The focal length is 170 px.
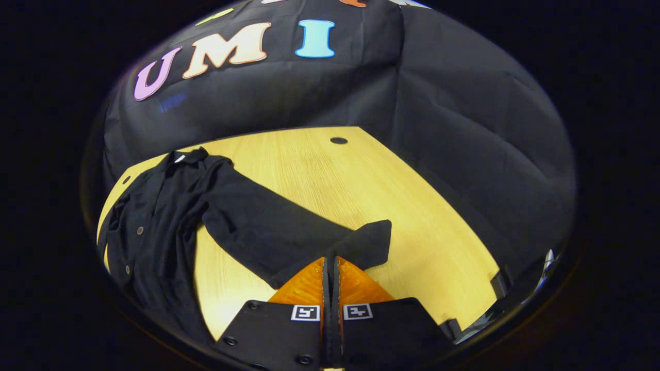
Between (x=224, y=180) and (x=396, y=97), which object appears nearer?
(x=224, y=180)

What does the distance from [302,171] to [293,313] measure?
0.294 meters

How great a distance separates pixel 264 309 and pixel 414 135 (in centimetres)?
94.0

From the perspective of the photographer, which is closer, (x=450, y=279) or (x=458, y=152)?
(x=450, y=279)

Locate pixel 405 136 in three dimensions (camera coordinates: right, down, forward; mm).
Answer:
(430, -403, 793)

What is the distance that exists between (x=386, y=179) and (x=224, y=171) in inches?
13.13

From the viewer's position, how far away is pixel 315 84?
0.548 metres

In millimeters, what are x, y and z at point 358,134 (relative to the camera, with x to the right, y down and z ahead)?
(104, -252, 511)

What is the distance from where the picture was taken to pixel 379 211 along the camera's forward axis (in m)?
0.258

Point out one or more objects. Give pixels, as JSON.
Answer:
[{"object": "garment", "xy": [154, 232]}]

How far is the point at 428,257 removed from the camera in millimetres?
199

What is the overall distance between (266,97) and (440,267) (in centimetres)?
77.7

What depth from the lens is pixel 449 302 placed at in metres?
0.139

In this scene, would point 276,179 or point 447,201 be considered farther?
point 447,201

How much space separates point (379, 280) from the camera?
0.174 metres

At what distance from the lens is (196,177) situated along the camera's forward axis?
0.272m

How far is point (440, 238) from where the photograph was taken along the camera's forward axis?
0.224 m

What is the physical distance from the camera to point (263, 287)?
15.7 centimetres
